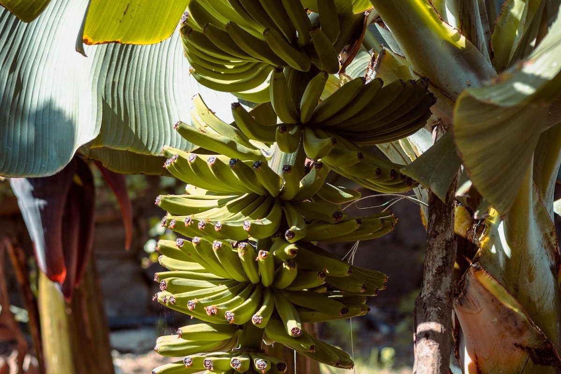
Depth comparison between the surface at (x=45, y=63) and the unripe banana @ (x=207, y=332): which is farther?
surface at (x=45, y=63)

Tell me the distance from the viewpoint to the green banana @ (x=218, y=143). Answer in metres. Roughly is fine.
1.3

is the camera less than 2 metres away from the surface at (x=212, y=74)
yes

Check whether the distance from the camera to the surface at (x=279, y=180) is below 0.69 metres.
no

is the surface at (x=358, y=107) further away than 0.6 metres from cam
yes

